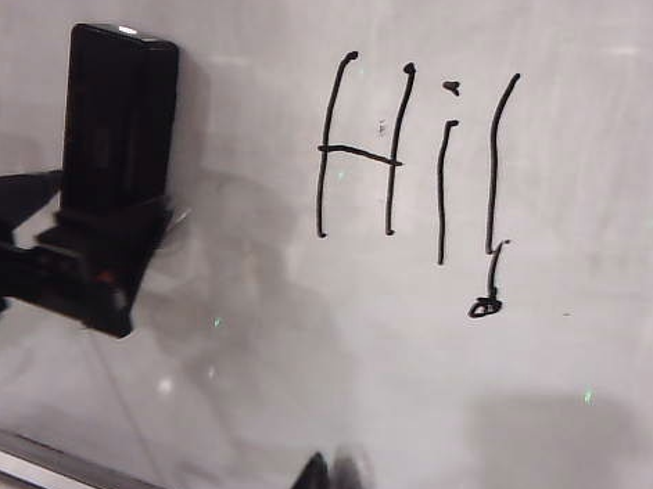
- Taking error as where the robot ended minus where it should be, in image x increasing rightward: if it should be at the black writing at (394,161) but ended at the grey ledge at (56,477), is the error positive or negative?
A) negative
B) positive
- A
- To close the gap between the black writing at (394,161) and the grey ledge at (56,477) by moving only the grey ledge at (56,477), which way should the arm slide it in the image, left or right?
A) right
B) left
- A
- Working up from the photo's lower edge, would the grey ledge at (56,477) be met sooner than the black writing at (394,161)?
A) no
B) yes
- B
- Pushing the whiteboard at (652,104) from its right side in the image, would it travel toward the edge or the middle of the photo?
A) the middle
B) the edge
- A
